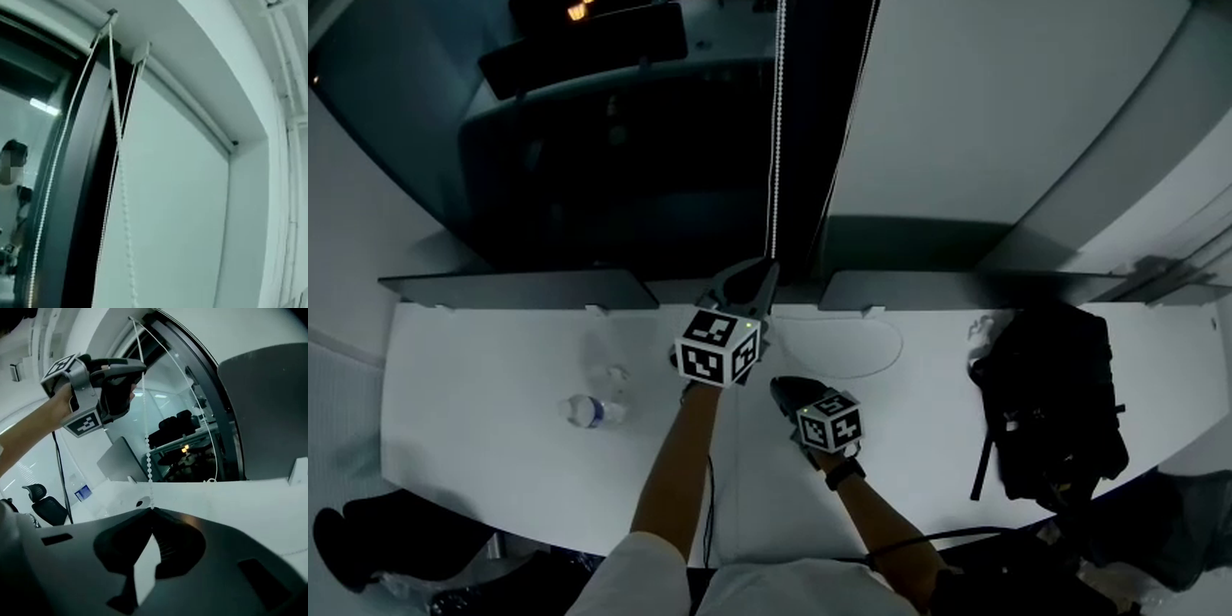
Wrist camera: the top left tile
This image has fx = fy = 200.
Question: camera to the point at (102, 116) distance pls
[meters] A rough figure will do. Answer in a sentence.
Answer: Along the camera's viewing axis, the point at (102, 116) is 0.61 meters out.

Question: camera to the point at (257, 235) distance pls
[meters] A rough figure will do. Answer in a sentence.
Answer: Along the camera's viewing axis, the point at (257, 235) is 0.80 meters out.

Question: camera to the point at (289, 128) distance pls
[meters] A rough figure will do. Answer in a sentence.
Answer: Along the camera's viewing axis, the point at (289, 128) is 2.00 meters out.

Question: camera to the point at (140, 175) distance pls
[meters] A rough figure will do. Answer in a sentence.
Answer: Along the camera's viewing axis, the point at (140, 175) is 0.57 meters out.

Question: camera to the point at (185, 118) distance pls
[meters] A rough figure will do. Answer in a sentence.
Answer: Along the camera's viewing axis, the point at (185, 118) is 0.82 meters out.

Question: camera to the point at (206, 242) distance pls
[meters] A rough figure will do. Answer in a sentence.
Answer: Along the camera's viewing axis, the point at (206, 242) is 0.77 meters out.

